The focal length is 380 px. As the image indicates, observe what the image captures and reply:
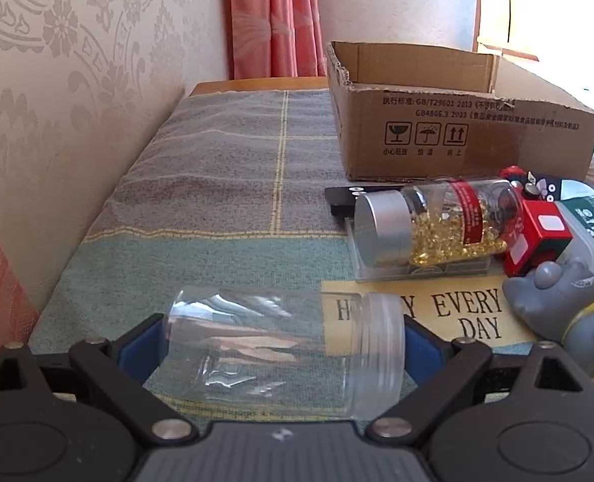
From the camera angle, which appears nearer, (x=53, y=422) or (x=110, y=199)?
(x=53, y=422)

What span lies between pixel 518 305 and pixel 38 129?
1.001 ft

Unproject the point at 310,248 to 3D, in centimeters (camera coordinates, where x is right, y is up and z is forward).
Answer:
(0.9, -0.5, 23.9)

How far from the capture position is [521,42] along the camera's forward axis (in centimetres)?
115.0

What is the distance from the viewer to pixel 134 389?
71 millimetres

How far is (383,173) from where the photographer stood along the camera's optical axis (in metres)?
0.289

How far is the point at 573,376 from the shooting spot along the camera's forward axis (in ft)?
0.226

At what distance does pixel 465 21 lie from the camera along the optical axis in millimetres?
1285

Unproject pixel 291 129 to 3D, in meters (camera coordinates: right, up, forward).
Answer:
(-0.005, 0.115, 0.375)

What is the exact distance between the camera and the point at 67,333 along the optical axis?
18.0cm

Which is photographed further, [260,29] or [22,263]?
[260,29]

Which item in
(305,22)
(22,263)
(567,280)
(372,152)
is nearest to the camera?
(567,280)

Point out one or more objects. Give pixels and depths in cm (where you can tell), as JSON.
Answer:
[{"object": "cloth-covered table", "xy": [226, 174], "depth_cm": 30.2}, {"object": "clear empty plastic jar", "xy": [266, 325]}, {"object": "grey figurine", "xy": [573, 310], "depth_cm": 14.9}]

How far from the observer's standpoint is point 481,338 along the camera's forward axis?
0.583 feet

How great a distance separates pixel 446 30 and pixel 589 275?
156.0 centimetres

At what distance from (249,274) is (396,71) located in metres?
0.383

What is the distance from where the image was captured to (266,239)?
0.809 ft

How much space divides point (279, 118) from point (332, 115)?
2.43 inches
